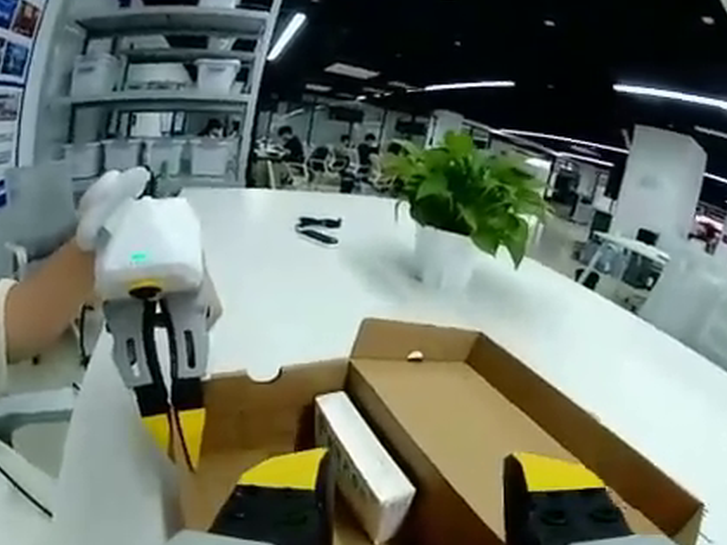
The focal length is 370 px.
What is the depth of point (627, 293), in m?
3.694
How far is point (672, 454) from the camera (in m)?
0.369
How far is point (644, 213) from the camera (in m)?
4.311
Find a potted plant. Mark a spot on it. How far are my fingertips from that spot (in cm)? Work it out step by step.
Where the fingertips would meet: pixel (438, 441), depth ≈ 12.8 cm
Potted plant: pixel (468, 198), depth ≈ 67.9 cm
Ahead = object depth - fingertip depth = 67.9 - 12.8 = 55.1 cm
Right of the fingertips ≈ 10.5 cm
Down from the fingertips ≈ -23.7 cm
Straight-line distance = sqrt(ahead^2 + right^2 + down^2) = sqrt(55.1^2 + 10.5^2 + (-23.7)^2) = 60.9 cm
